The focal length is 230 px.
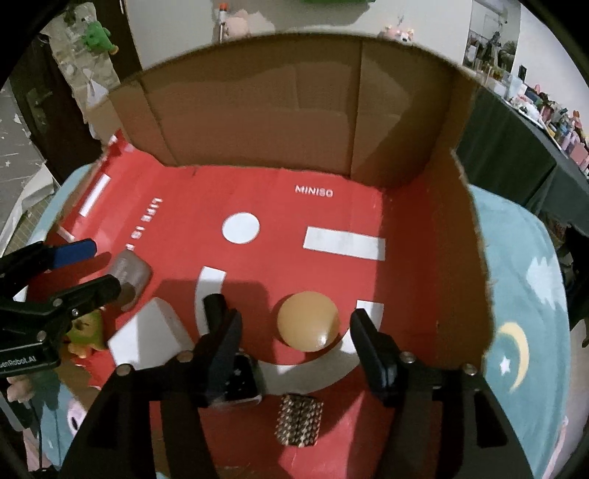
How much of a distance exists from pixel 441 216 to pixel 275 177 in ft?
0.51

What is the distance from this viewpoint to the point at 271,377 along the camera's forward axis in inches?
5.06

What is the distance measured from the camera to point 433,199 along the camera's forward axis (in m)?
0.15

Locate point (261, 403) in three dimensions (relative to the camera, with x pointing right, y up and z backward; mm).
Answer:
(-21, -94, -120)

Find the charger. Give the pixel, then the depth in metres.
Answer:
(147, 335), 0.117 metres

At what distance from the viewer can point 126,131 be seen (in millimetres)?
195

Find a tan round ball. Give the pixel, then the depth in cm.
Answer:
(308, 321), 13.0 cm

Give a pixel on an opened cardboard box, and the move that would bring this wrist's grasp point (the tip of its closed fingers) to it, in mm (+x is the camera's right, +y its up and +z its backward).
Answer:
(257,110), offset (-34, 162, -35)

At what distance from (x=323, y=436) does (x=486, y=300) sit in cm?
11.9

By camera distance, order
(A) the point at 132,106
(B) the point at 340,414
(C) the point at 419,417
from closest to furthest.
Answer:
(C) the point at 419,417 < (B) the point at 340,414 < (A) the point at 132,106

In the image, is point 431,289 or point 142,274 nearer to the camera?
point 431,289

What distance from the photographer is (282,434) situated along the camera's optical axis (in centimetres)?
9.3

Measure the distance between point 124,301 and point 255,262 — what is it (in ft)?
0.38

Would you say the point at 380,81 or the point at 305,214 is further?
the point at 305,214

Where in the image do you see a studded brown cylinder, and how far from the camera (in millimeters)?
[299,420], 96 millimeters

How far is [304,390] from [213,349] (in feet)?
0.24

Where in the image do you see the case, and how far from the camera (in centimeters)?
[129, 275], 14.8 centimeters

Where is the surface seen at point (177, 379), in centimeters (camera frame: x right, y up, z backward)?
(-4.1, -4.3, -6.3)

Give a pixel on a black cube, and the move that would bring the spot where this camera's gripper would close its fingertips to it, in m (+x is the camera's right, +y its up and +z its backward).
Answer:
(243,383), offset (-0.030, -0.035, 0.020)

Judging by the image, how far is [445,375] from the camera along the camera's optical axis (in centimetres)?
6.5

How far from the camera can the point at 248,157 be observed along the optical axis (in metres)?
0.21

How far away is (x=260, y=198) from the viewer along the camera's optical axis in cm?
20.3

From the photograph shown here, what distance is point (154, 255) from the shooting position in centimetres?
17.9
